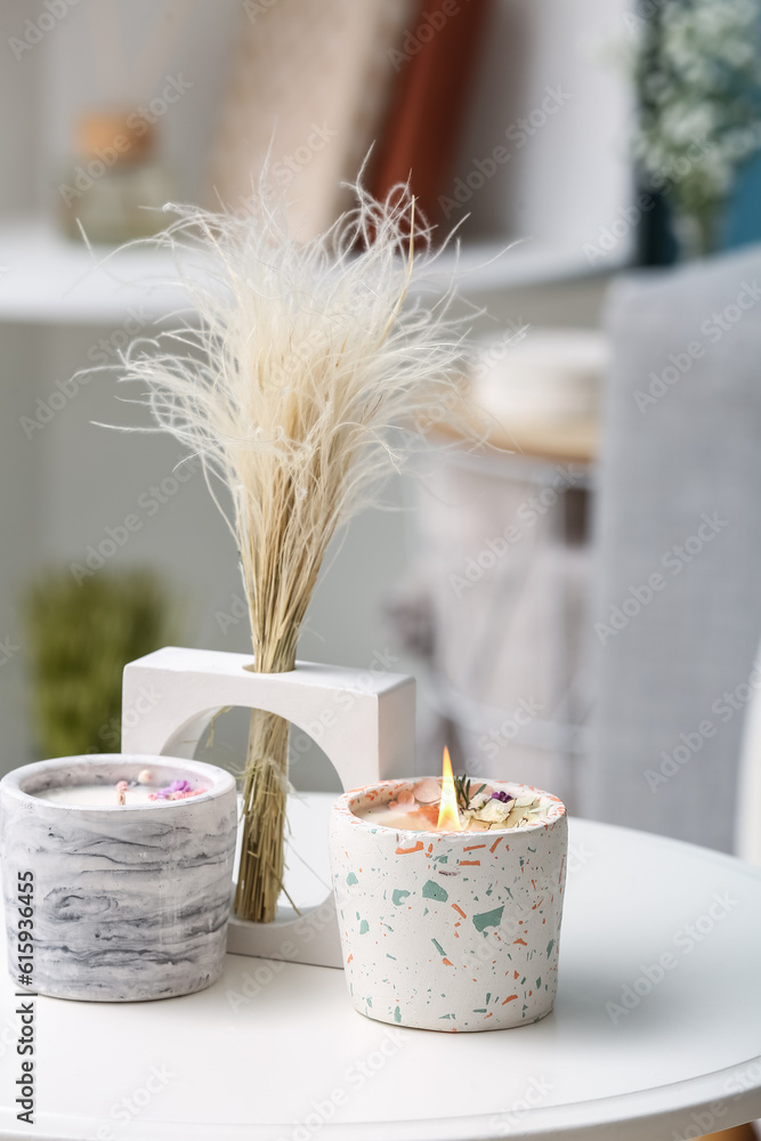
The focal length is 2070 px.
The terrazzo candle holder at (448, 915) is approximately 9 centimeters in width.
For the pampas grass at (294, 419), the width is 12 centimeters.
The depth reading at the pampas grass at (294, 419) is 78 centimeters.
